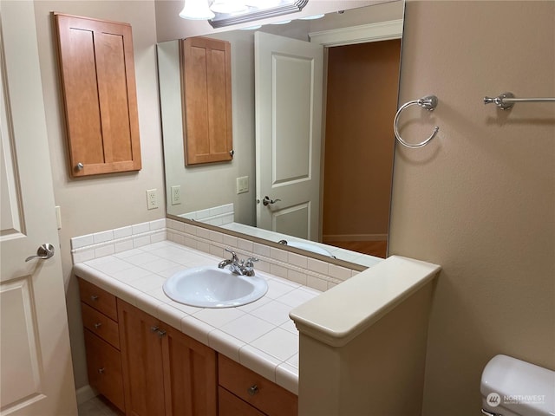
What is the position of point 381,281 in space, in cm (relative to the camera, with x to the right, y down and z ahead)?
(32, 22, 125)

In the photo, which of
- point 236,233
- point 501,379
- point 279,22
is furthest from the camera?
point 236,233

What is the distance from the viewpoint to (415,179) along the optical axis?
4.57 feet

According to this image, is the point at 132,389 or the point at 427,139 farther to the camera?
the point at 132,389

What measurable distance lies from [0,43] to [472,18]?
5.35 ft

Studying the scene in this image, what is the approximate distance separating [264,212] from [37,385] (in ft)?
4.17

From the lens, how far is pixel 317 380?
1024mm

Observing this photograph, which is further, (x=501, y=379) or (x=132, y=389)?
(x=132, y=389)

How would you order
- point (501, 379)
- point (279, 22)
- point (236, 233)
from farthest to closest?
point (236, 233) > point (279, 22) > point (501, 379)

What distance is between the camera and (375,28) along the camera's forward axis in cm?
142

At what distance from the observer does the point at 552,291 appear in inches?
46.0

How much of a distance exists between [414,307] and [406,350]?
0.14 meters

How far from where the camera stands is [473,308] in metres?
1.32

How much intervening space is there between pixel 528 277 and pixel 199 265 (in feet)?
4.54

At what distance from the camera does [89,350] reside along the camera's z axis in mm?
2125

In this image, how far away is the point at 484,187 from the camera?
4.08 ft

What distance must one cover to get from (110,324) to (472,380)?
1527 millimetres

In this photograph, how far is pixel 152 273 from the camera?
1.92 metres

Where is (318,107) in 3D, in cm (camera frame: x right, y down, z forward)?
(17, -42, 171)

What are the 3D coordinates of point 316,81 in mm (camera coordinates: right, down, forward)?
(159, -522, 1688)

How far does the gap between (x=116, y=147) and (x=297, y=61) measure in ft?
3.29

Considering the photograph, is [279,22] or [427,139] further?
[279,22]

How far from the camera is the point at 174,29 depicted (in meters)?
2.11
